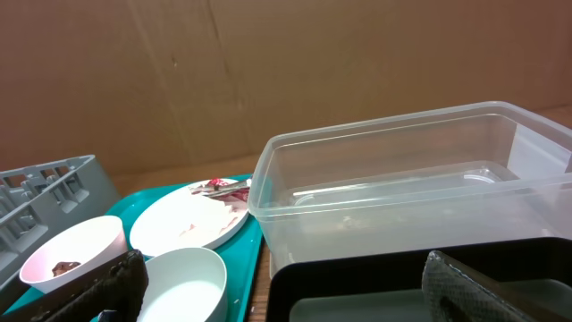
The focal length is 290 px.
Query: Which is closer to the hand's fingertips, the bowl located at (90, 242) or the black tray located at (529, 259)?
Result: black tray
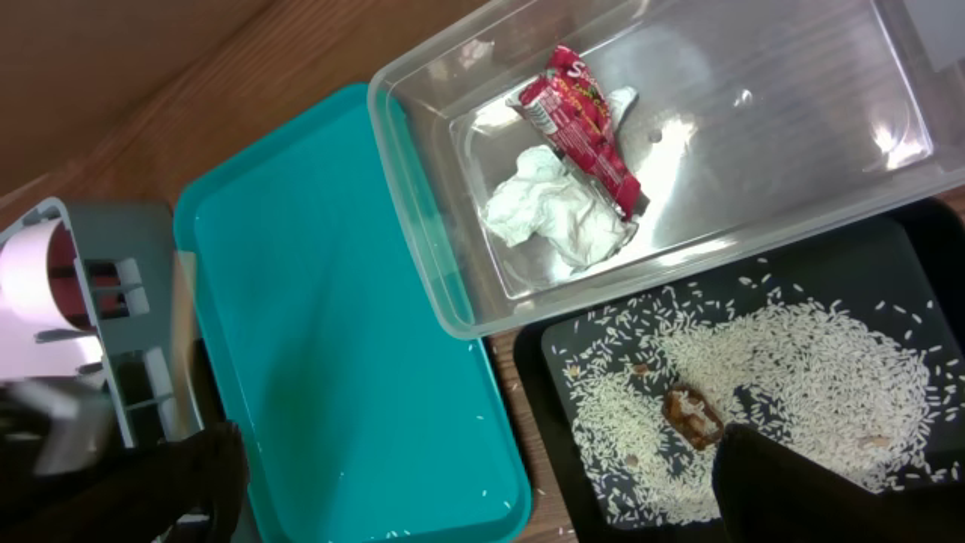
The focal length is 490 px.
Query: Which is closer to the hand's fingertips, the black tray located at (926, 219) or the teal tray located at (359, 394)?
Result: black tray
